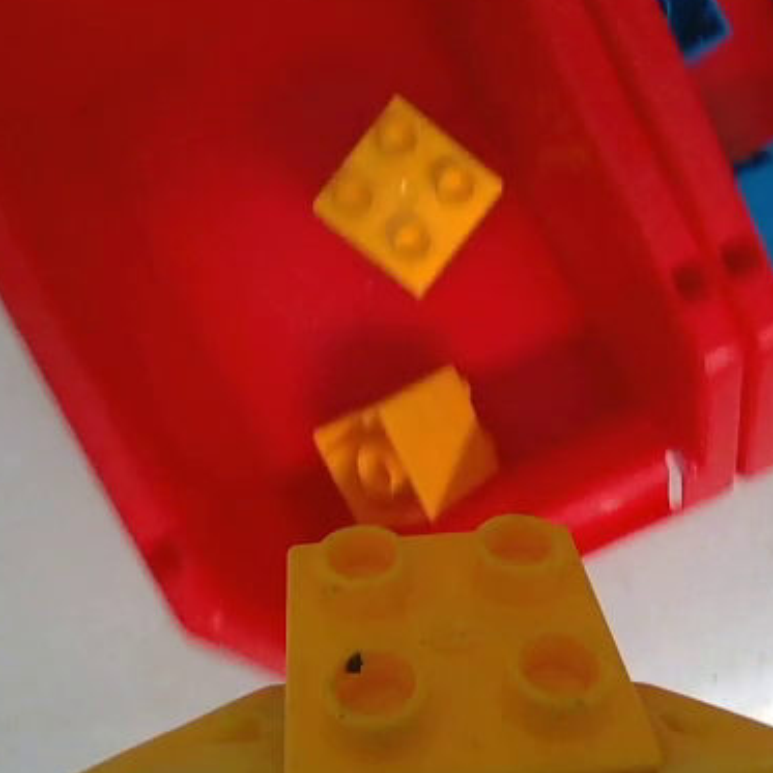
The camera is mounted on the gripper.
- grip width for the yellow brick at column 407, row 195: 32 mm.
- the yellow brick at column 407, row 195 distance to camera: 185 mm.
